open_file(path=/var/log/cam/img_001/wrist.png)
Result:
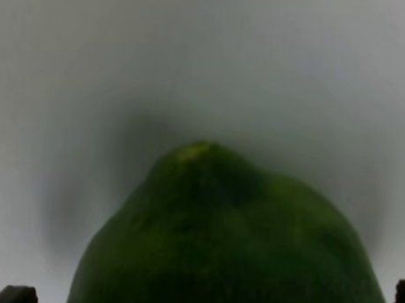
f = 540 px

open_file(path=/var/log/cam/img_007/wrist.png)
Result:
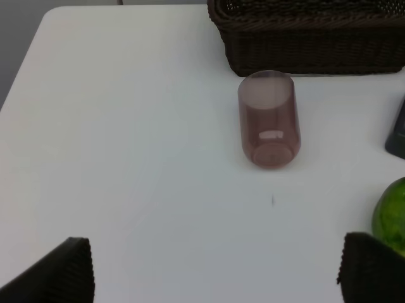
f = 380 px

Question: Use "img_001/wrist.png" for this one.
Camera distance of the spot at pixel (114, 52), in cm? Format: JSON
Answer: {"value_cm": 10.3}

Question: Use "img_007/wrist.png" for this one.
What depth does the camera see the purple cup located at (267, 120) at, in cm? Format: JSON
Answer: {"value_cm": 39.6}

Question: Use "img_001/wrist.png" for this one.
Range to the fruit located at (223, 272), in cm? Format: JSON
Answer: {"value_cm": 9.2}

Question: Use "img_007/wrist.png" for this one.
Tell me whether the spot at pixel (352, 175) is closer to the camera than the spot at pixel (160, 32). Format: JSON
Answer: {"value": true}

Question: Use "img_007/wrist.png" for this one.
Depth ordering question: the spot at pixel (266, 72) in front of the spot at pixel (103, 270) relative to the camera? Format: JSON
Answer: {"value": false}

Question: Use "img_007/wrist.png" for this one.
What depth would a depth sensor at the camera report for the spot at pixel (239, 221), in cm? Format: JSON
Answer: {"value_cm": 38.5}

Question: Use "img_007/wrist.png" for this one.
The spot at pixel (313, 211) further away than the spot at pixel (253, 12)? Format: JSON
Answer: {"value": false}

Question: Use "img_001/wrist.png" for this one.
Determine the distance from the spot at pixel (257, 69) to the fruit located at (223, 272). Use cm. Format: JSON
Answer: {"value_cm": 4.0}

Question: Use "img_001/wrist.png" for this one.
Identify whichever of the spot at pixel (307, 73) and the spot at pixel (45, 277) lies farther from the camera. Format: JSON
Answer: {"value": "spot at pixel (45, 277)"}

